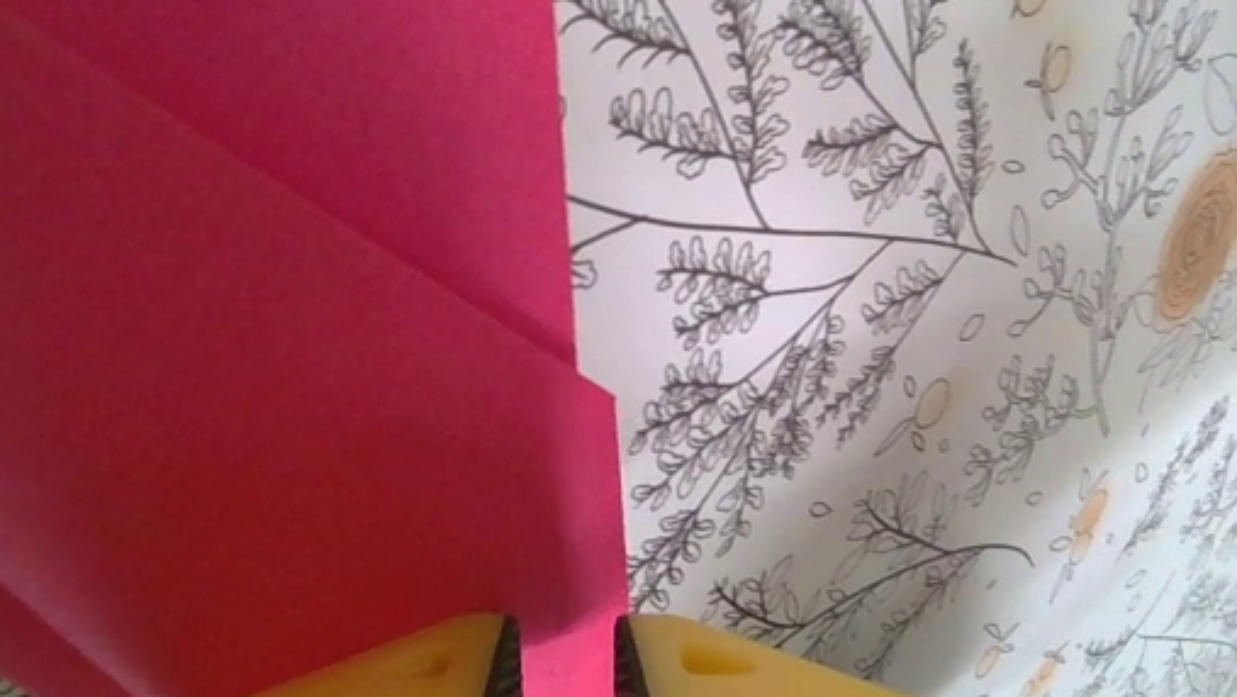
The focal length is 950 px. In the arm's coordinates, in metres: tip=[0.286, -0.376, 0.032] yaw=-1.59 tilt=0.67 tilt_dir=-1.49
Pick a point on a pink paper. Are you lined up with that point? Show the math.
Pink paper: at (237, 449)
Where the gripper would land, going straight down: (543, 630)
Gap right in the picture: about -0.028 m
Gap up in the picture: about 0.030 m
Picture right, in the arm's axes = (cos(yaw), sin(yaw)) = (cos(-1.59), sin(-1.59)) = (-0.019, -1.000)
Picture up, in the arm's axes = (-sin(yaw), cos(yaw)) = (1.000, -0.019)
Move = gap right * picture right + gap up * picture up = -0.028 * (-0.019, -1.000) + 0.030 * (1.000, -0.019) = (0.031, 0.027) m
Target = tip + move = (0.286, -0.376) + (0.031, 0.027) = (0.317, -0.349) m
Distance to move = sqrt(0.031^2 + 0.027^2) = 0.041 m
Lined up (within 0.02 m)? 0.041 >= 0.02, so no
